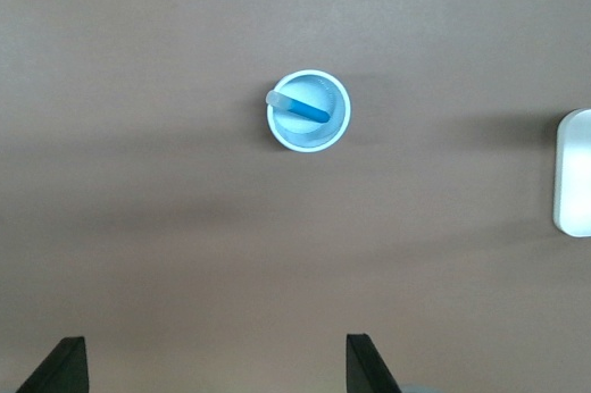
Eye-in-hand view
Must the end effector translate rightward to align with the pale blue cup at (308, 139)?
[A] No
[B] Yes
[B]
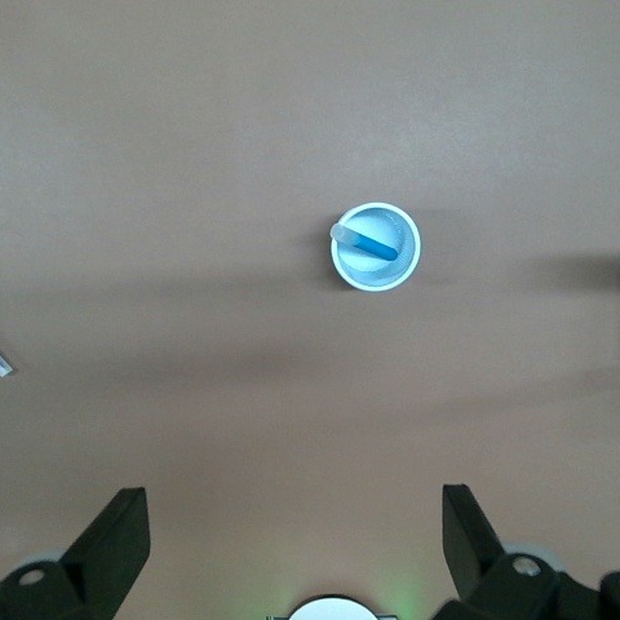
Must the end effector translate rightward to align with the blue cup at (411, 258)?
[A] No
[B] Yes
[B]
